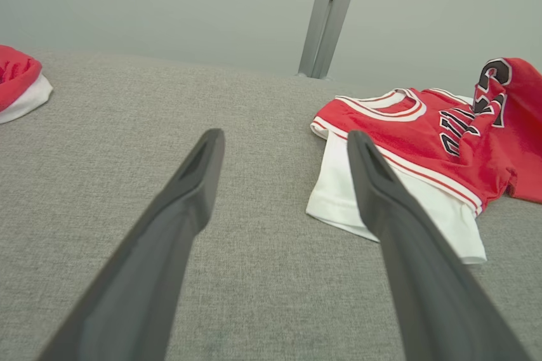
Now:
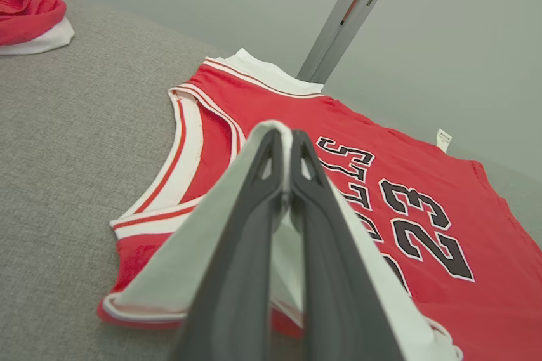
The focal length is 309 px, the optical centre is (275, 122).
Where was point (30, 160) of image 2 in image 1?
[17, 227]
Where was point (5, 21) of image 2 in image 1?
out of view
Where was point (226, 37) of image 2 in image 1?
[218, 49]
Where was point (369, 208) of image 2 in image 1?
hidden
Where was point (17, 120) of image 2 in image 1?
[2, 189]
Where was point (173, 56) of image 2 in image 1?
[154, 85]
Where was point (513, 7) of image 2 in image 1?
out of view
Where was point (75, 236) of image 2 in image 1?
[67, 296]
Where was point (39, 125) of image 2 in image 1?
[23, 190]
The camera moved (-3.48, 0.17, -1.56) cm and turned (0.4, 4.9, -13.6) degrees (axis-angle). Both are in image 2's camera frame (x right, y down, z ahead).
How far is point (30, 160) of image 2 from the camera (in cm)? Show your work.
Same point in image 1: (17, 227)
Lens distortion: too large to triangulate
Estimated depth ≈ 18.4 cm
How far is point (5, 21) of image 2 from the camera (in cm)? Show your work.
Same point in image 1: out of view, so can't triangulate
Estimated depth ≈ 23.3 cm
